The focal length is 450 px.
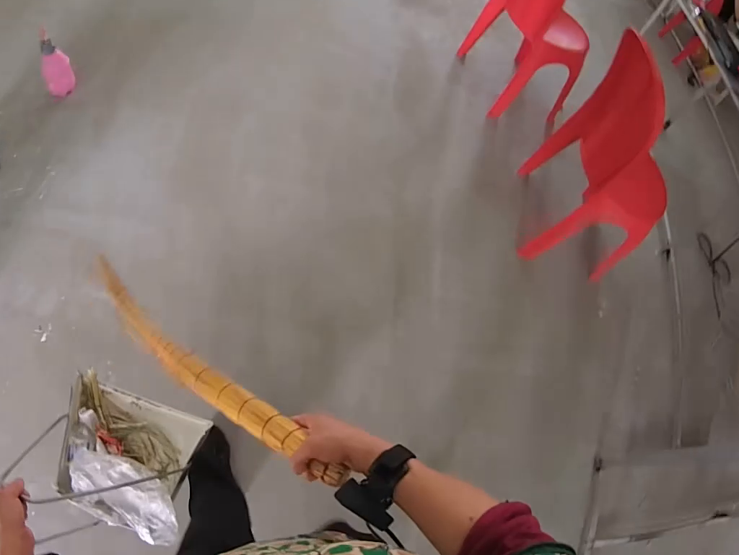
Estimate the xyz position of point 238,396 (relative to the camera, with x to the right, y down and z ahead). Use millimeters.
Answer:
(-179, 166, 584)

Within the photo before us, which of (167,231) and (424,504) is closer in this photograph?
(424,504)

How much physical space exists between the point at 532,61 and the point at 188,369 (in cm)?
162.3

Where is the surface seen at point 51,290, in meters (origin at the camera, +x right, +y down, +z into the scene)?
(-0.988, 0.044, 1.130)

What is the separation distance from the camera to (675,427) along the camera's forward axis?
1.454m

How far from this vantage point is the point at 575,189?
65.06 inches

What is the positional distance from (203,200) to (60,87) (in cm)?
83.7

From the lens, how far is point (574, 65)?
1.511m

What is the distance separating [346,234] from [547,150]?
2.644 ft

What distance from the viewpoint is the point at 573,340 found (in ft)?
4.885

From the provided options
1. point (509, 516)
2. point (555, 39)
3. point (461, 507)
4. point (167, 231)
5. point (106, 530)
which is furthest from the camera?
point (555, 39)

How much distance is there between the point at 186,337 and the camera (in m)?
1.127

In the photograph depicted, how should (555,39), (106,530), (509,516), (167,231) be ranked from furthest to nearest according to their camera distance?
1. (555,39)
2. (167,231)
3. (106,530)
4. (509,516)

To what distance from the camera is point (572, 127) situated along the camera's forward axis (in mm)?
1365

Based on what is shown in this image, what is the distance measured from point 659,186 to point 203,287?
4.837 ft

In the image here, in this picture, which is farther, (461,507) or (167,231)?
(167,231)

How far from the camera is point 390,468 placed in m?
0.423

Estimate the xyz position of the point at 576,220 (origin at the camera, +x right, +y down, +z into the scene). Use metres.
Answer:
(0.660, -0.178, 1.293)

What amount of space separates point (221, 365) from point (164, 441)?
11.16 inches

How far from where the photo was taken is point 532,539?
0.313 metres

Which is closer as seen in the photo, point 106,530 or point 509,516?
point 509,516

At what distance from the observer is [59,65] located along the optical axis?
1.238m

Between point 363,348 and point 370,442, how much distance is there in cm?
82.9
